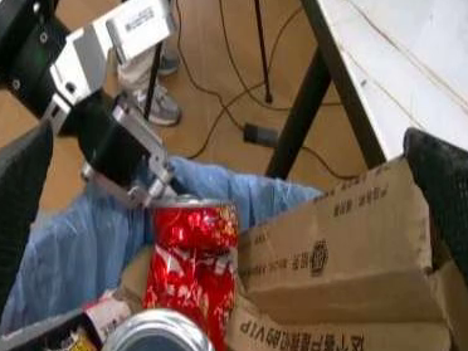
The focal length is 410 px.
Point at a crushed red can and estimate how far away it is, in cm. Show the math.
Pixel: (191, 272)
Edges: (150, 271), (233, 281)
Span in pixels = √((233 - 150)² + (281 - 271)²) = 84 px
True span ≈ 4.7 cm
Distance from the camera = focal length · true span / span in pixels = 410 · 4.7 / 84 = 22.9 cm
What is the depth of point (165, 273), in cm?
22.1
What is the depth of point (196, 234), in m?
0.22
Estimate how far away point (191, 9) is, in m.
2.04
